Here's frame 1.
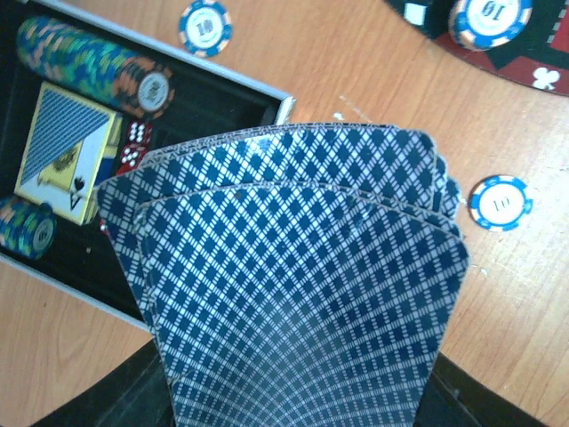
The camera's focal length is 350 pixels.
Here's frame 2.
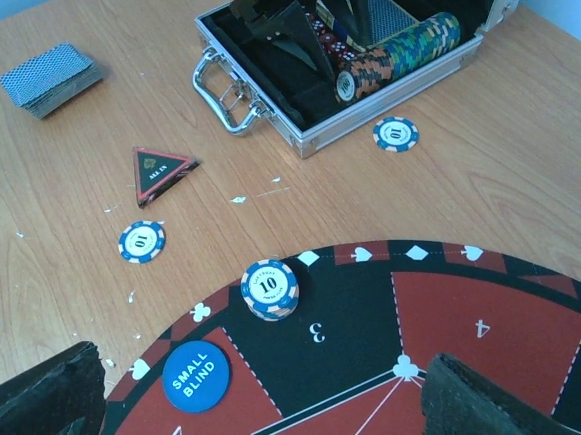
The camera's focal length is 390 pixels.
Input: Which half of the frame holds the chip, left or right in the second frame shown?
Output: left
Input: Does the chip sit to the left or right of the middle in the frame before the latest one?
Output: right
